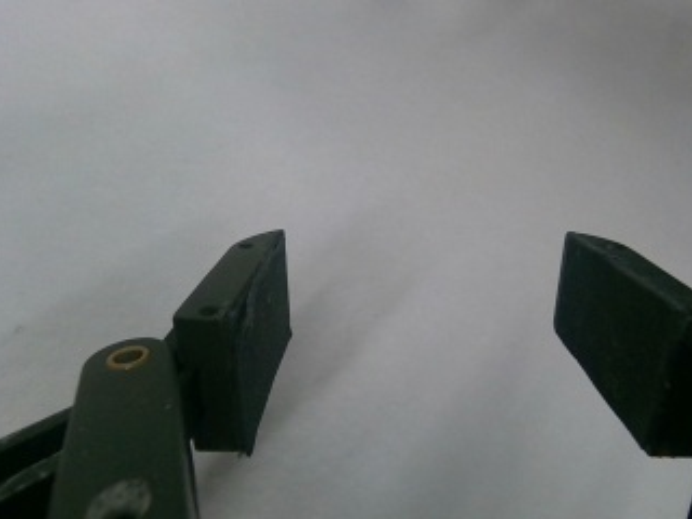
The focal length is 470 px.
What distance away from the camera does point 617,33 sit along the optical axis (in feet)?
0.84

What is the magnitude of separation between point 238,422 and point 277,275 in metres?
0.03

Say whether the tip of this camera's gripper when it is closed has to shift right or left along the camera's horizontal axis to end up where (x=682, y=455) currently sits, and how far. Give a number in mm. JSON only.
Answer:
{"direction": "right", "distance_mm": 36}

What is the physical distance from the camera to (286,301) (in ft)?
0.34

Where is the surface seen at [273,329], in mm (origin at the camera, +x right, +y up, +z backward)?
(-14, -13, -91)

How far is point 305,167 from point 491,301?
0.08 m

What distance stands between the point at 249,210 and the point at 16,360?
0.07 m

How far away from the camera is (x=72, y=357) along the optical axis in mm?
120

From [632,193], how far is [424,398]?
14.5cm

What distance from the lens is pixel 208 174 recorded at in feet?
0.49

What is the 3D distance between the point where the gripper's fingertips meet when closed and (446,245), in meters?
0.06

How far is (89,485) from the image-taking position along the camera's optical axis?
46mm

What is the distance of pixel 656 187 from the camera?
213mm

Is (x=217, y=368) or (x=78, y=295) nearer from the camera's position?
(x=217, y=368)

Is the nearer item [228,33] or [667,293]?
[667,293]

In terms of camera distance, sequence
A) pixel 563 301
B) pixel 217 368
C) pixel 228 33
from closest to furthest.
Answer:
pixel 217 368 → pixel 563 301 → pixel 228 33

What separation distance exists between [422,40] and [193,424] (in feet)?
0.62

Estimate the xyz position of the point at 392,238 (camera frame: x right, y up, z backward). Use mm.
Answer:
(16, 7, -160)

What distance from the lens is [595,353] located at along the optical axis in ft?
0.28

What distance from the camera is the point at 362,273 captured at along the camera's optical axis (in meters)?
0.15

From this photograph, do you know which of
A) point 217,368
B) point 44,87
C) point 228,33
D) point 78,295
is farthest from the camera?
point 228,33

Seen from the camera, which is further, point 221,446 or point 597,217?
point 597,217

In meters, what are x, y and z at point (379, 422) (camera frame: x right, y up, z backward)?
(0.010, -0.047, -0.134)

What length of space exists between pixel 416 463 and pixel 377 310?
46 mm

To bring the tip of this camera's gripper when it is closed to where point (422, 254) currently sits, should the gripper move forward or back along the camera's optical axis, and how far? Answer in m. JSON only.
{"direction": "forward", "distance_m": 0.050}

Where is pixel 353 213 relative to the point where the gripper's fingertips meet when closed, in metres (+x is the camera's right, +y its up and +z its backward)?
(-0.014, 0.018, -0.049)

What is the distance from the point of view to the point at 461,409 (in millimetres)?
142
